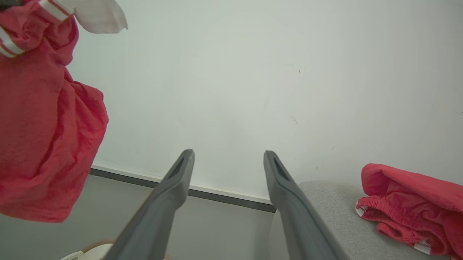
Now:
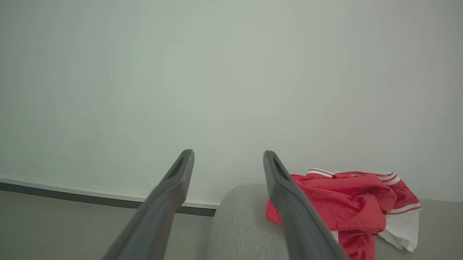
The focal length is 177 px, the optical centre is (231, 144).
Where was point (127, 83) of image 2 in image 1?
[193, 80]
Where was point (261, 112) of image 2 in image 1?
[327, 104]
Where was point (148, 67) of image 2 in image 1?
[212, 63]
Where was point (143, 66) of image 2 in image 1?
[208, 63]
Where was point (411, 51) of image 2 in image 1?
out of view
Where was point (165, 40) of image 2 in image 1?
[229, 36]
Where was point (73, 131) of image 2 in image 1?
[147, 125]
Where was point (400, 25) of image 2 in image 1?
out of view
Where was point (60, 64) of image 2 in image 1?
[138, 66]
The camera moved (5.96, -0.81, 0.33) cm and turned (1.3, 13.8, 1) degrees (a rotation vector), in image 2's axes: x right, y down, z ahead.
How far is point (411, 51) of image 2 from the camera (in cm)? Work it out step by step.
Same point in image 1: out of view, so can't triangulate
Estimated depth ≈ 60.4 cm
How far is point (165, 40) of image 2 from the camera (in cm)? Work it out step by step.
Same point in image 1: (229, 36)
Lens distortion: small
Corrected for the turn = (229, 36) rotated by (-1.3, -13.8, -1) degrees = (184, 38)
Parallax in x = 184 - 165 = 19 px
Pixels from centre = 184 - 231 = -47 px
Depth = (focal length × move right - pixels from centre × move ahead) / parallax = (177 × 5.96 - (-47) × 0.33) / 19 = (1054.92 - (-15.51)) / 19 = 1070.43 / 19 = 56.3 cm
